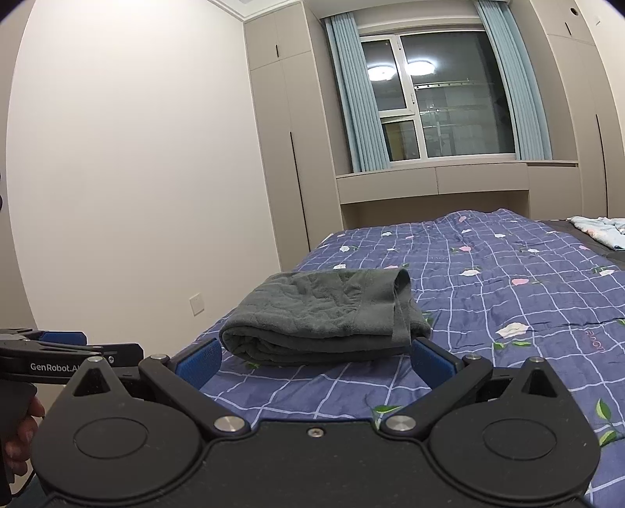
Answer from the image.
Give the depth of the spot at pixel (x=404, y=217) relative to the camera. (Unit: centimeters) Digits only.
210.3
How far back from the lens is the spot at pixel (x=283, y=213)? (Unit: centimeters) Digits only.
223.0
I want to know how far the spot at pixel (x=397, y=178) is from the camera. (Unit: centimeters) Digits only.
188.3
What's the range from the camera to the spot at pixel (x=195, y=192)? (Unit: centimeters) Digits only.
148.3
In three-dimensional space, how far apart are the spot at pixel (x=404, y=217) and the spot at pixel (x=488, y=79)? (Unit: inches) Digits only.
71.0
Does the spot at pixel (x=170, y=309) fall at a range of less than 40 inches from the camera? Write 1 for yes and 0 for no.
0
